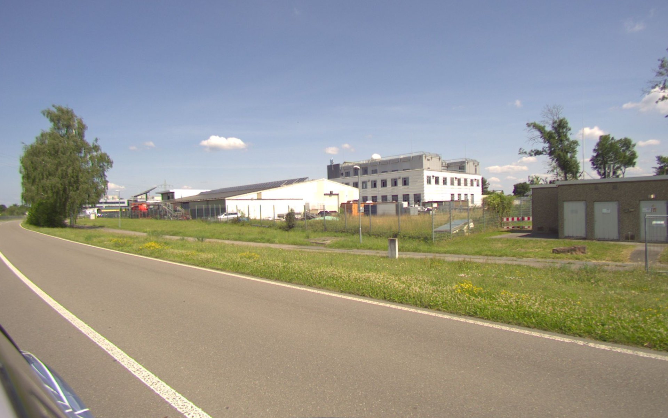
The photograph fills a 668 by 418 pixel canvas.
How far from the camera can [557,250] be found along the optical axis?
1635 cm

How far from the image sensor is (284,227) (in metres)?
32.0

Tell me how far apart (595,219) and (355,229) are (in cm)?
1462

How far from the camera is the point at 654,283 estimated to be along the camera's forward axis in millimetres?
7362

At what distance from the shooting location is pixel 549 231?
23715 millimetres

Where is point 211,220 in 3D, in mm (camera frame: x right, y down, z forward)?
(-15299, 1565, 45189)

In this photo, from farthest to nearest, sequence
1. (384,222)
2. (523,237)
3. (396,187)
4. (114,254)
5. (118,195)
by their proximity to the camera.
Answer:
(396,187), (118,195), (384,222), (523,237), (114,254)

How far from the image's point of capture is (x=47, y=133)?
144 ft

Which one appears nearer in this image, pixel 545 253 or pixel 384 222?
pixel 545 253

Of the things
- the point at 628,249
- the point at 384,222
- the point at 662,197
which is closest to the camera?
the point at 628,249

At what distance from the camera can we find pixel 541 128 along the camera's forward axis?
65.3 m

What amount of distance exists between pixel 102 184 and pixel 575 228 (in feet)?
174

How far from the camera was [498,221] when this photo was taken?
27765 mm

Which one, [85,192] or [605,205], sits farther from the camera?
[85,192]

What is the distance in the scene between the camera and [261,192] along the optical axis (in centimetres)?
5719

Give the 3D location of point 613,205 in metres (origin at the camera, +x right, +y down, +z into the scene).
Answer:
(15.32, -0.12, 18.70)

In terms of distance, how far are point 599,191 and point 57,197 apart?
53.7 meters

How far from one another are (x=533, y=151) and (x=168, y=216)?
217ft

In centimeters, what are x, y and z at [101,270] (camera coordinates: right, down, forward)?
(-640, 171, 976)

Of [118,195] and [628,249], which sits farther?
[118,195]

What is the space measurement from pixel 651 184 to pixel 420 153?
58.8m

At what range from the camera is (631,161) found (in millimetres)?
58725

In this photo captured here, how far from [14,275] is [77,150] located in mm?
43847
